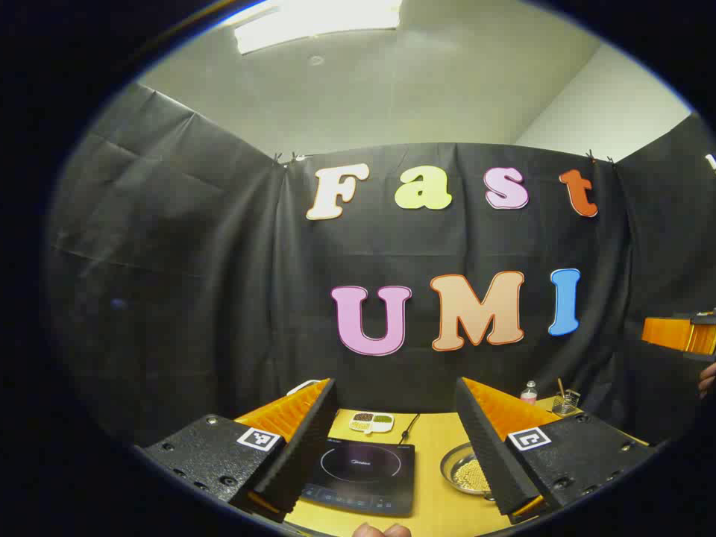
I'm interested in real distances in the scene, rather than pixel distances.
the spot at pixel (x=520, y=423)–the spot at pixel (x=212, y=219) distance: 1.042 m
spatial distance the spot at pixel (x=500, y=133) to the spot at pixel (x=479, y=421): 1.653 m
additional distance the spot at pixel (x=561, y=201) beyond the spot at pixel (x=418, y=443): 0.142 m
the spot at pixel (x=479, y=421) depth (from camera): 0.079 m
